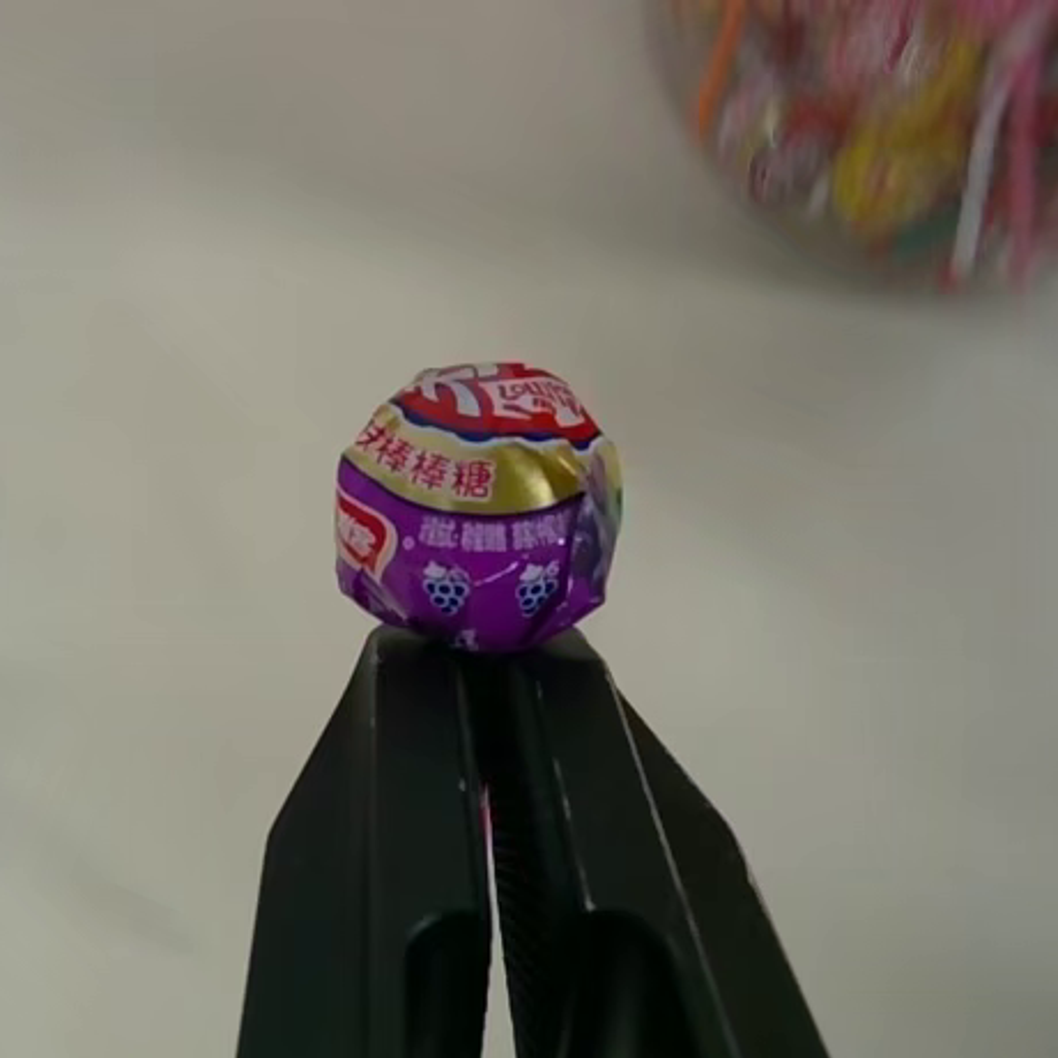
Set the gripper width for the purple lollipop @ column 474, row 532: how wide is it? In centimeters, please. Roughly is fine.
3cm
